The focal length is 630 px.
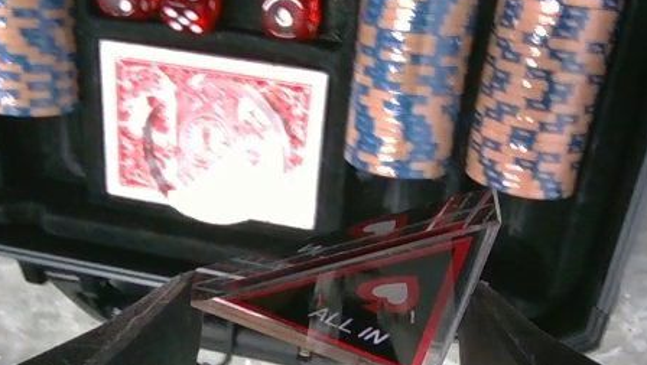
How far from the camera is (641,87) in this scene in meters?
0.201

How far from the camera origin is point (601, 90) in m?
0.206

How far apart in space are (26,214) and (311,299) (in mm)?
181

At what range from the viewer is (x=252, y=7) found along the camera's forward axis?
0.246m

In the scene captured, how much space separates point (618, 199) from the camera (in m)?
0.209

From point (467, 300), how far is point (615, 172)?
4.40 inches

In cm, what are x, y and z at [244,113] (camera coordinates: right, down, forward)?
(-3.0, -2.6, 24.2)

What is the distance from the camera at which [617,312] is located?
27.1cm

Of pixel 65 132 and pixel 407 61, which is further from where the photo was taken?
pixel 65 132

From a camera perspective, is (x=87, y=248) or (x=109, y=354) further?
(x=87, y=248)

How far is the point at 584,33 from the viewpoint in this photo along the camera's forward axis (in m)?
0.191

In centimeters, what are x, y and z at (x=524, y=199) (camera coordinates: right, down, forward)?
(8.1, 0.7, 24.8)

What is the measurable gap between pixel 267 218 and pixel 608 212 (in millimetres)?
130

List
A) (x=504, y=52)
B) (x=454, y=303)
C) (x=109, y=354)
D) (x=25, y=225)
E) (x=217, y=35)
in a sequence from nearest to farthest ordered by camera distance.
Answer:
1. (x=109, y=354)
2. (x=454, y=303)
3. (x=504, y=52)
4. (x=217, y=35)
5. (x=25, y=225)

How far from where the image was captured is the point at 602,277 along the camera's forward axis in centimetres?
21.5

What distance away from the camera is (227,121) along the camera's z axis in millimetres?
245

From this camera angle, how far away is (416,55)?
0.667 feet

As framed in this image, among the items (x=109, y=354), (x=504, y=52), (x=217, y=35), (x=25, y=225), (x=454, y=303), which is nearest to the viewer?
(x=109, y=354)

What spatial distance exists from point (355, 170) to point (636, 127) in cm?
10.3

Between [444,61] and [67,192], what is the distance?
6.93 inches

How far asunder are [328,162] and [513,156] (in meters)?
0.073

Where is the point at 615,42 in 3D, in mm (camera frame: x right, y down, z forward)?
(95, -45, 200)

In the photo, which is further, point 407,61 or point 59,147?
point 59,147
